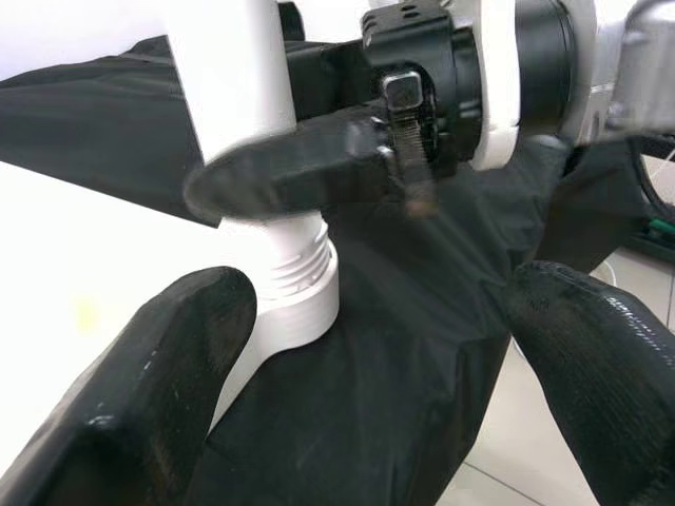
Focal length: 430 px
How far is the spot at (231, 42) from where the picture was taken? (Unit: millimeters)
The depth is 129 mm.
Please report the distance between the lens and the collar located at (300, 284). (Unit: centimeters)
Looks like 18.9 cm.
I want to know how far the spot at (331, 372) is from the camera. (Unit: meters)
I'd say 0.188 m.
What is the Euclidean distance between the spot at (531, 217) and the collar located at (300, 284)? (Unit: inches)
It's about 6.8 in.
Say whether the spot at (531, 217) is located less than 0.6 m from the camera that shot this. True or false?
true
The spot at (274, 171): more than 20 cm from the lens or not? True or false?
false
